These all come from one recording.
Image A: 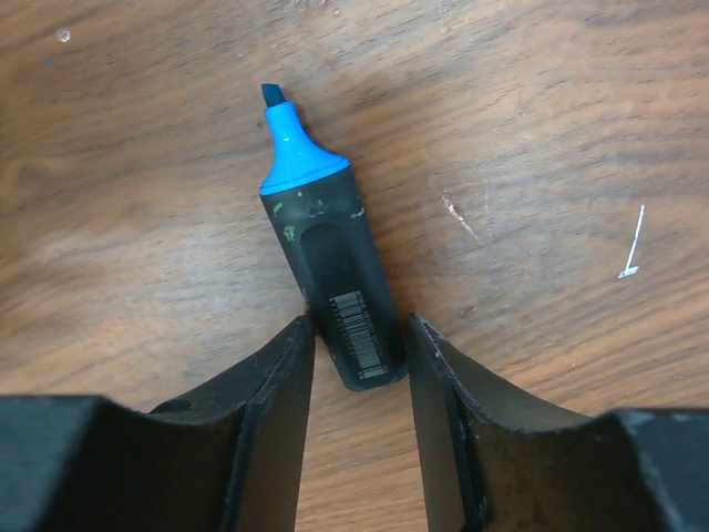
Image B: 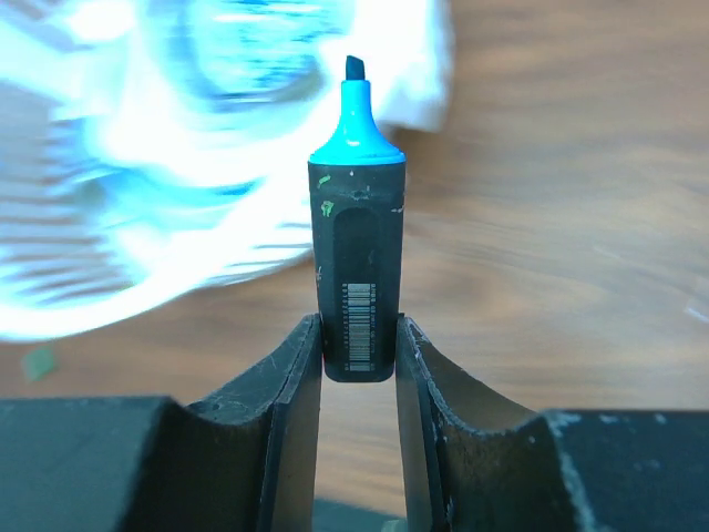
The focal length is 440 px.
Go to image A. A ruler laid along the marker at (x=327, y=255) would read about 10.1 cm.
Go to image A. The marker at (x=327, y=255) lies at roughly 12.7 cm from the camera.
